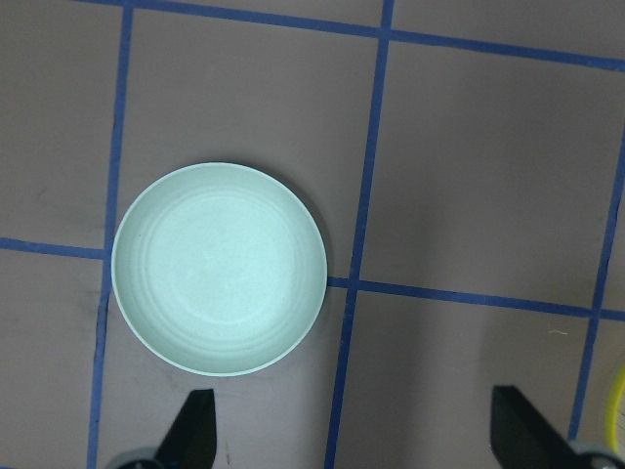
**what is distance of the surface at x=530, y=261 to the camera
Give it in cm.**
44.7

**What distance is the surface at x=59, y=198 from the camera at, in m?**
0.444

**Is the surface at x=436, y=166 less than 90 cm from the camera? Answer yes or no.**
yes

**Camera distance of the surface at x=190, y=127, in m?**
0.438

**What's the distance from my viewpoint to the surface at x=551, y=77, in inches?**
17.1

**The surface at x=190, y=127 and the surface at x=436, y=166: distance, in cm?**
24.1

